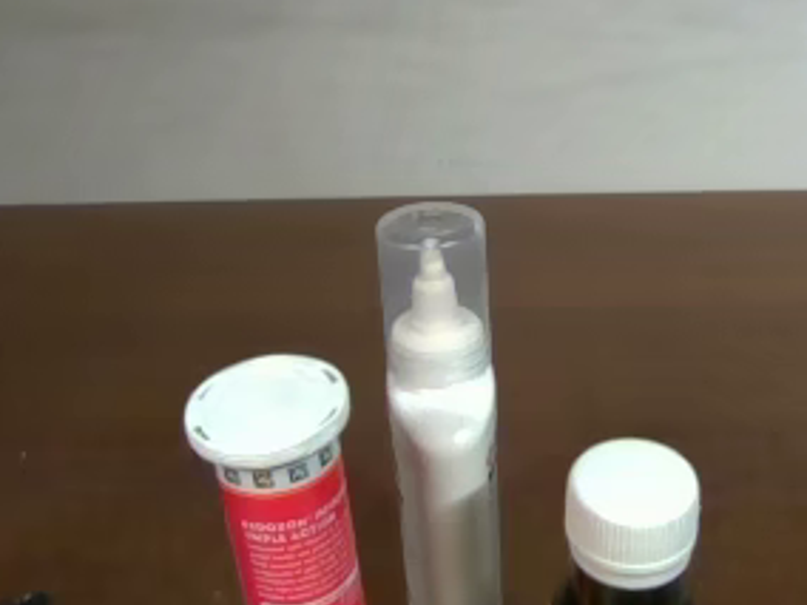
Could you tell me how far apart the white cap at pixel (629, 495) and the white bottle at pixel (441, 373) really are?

They're about 2.9 in apart.

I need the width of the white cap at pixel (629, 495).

That'd be about 1.1 in.

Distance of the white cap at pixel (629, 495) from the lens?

The white cap at pixel (629, 495) sits about 7.9 in away.

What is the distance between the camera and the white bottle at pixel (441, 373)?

It's 10.0 in away.

